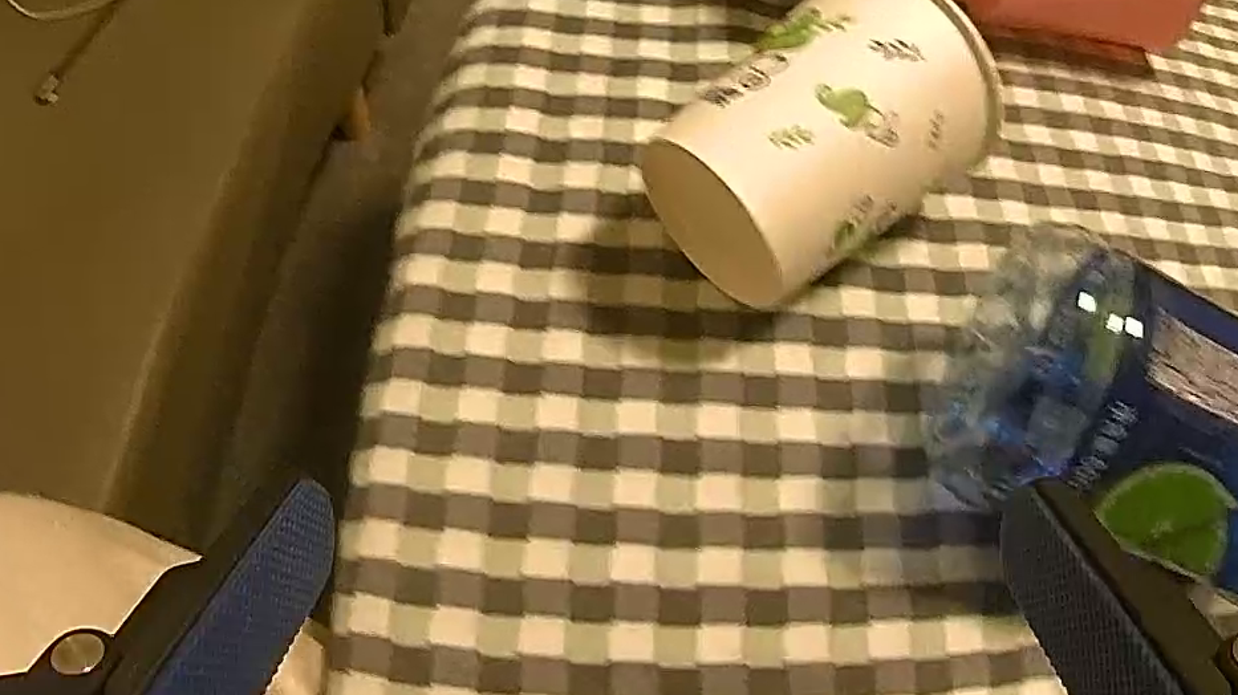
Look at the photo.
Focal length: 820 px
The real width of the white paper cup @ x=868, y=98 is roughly 5.6 centimeters.
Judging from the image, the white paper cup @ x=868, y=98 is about 9.6 centimeters long.
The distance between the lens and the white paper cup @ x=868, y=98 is 18.9 centimeters.
